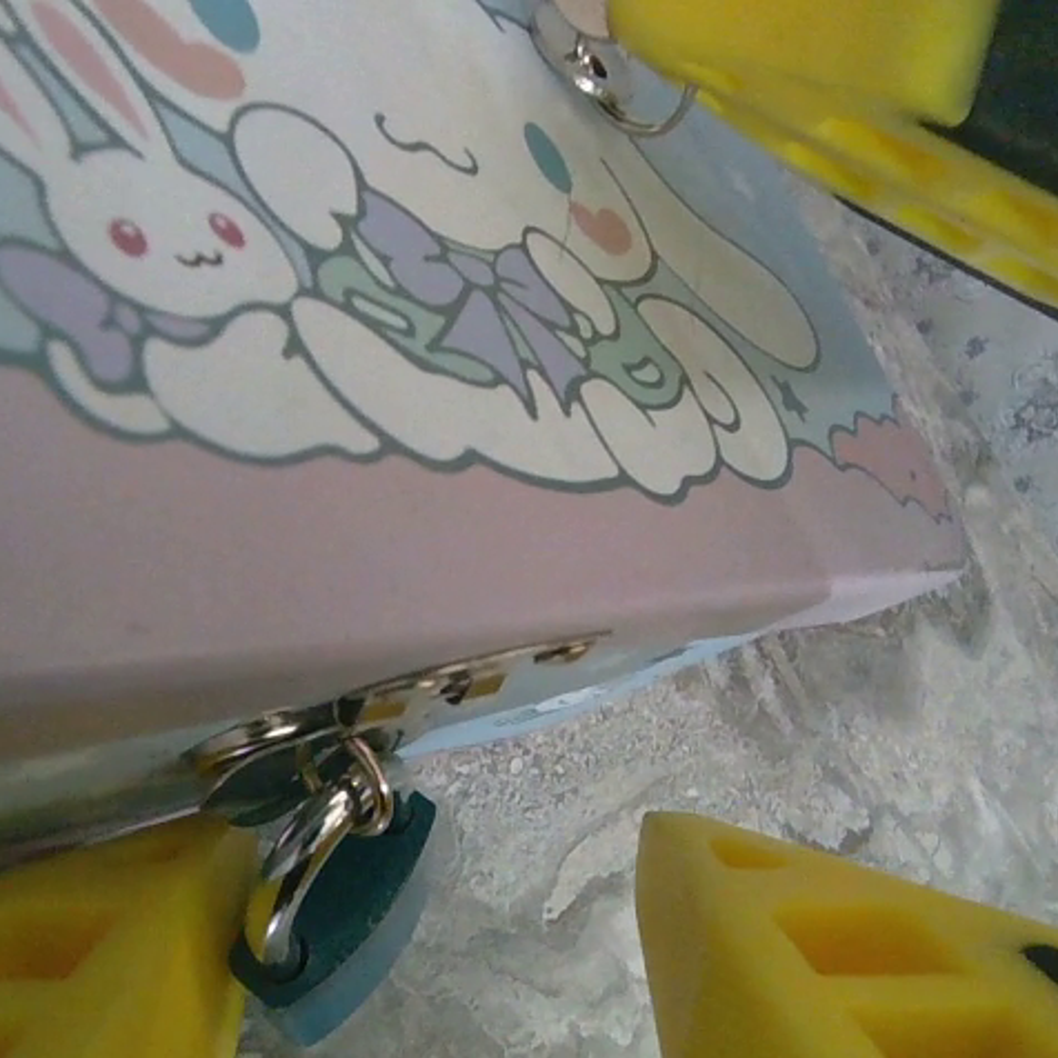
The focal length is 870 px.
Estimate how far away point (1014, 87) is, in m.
0.066
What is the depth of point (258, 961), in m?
0.076
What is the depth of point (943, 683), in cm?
28.7
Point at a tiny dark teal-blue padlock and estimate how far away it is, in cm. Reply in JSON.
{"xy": [345, 879], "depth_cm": 7.9}
